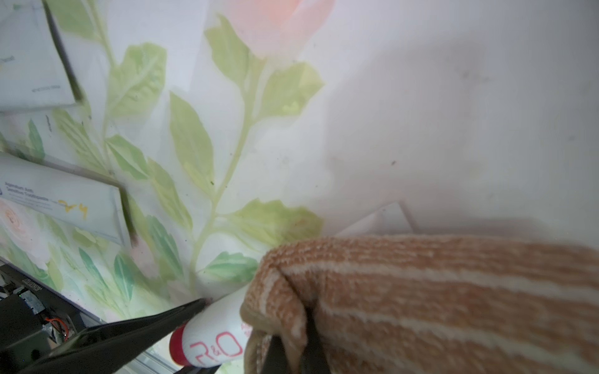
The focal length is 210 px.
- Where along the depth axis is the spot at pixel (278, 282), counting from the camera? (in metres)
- Its depth is about 0.083 metres.
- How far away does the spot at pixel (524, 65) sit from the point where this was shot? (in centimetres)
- The depth is 5.6 centimetres.
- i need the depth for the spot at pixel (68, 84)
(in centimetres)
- I'd estimate 12.8 centimetres.
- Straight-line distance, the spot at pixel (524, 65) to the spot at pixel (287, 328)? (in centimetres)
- 10.0 centimetres
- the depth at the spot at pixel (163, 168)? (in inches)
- About 4.9 inches.
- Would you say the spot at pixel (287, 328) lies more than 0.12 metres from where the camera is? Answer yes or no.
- No
